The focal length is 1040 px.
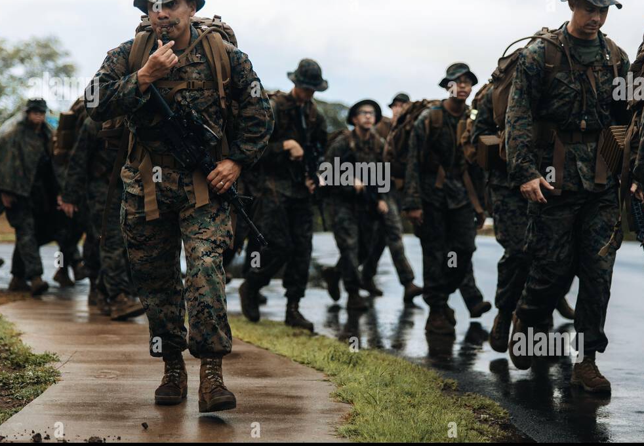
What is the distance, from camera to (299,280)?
10.5 metres

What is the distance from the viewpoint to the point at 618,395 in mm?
6720

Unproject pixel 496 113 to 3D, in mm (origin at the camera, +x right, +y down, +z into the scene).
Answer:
(1315, -824, 7813)

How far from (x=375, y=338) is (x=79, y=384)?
12.5ft

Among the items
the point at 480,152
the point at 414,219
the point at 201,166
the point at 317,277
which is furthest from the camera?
the point at 317,277

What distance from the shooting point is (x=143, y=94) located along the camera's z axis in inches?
223

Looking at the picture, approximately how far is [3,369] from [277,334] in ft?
10.1

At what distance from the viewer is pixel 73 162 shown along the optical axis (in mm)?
10544

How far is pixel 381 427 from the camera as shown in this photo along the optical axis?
515 centimetres

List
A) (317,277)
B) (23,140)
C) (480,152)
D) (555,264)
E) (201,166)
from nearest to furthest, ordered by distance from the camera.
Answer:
(201,166) < (555,264) < (480,152) < (23,140) < (317,277)

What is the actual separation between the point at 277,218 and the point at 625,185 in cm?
471

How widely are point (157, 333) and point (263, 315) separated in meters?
5.51

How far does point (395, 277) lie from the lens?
16.6 m

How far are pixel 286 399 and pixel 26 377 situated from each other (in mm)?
1648

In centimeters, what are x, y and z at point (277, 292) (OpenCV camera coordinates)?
(-61, 95, 1429)

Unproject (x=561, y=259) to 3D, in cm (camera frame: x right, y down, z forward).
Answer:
(157, 24, 683)

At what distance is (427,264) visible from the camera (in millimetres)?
10176

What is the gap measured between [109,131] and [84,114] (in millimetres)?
4373

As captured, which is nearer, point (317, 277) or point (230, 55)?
point (230, 55)

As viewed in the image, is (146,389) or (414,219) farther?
(414,219)

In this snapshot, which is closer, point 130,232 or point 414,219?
point 130,232

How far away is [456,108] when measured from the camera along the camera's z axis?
34.5 feet
